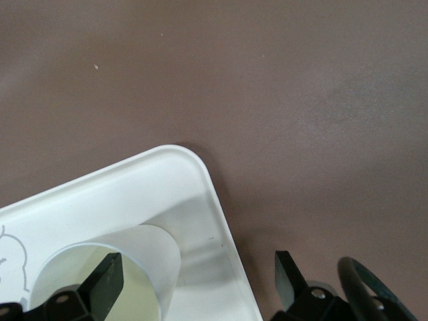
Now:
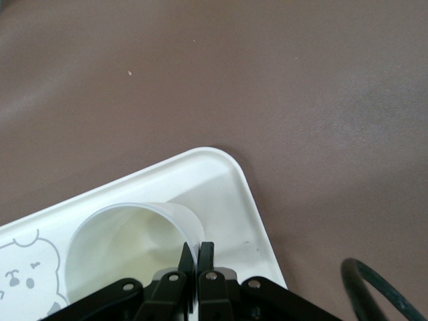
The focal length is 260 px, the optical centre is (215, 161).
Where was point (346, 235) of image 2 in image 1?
[307, 232]
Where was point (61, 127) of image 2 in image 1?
[26, 121]
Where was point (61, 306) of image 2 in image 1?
[28, 303]
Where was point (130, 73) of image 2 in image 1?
[96, 66]
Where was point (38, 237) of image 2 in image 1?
[4, 233]
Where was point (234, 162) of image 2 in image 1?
[198, 160]
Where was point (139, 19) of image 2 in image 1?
[105, 9]
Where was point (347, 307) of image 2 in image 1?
hidden
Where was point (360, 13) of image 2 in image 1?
[327, 11]
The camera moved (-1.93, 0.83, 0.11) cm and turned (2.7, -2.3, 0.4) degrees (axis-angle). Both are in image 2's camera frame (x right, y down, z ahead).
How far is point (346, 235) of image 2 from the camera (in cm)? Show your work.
In image 1: (307, 232)
Lens distortion: small
Corrected for the turn = (307, 232) rotated by (-2.7, 2.3, -0.4) degrees = (321, 246)
Disparity in x = 321 - 346 = -25 px
Pixels from centre = 321 - 215 = 106 px
Depth = (focal length × move right - pixels from centre × move ahead) / disparity = (260 × (-1.93) - 106 × 0.11) / (-25) = (-501.8 - 11.66) / (-25) = -513.46 / (-25) = 20.5 cm
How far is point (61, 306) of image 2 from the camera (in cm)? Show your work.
In image 1: (28, 303)
Lens distortion: small
Corrected for the turn = (28, 303) rotated by (-2.7, 2.3, -0.4) degrees = (40, 316)
Disparity in x = 40 - 61 = -21 px
Pixels from centre = 40 - 215 = -175 px
Depth = (focal length × move right - pixels from centre × move ahead) / disparity = (260 × (-1.93) - (-175) × 0.11) / (-21) = (-501.8 - (-19.25)) / (-21) = -482.55 / (-21) = 23.0 cm
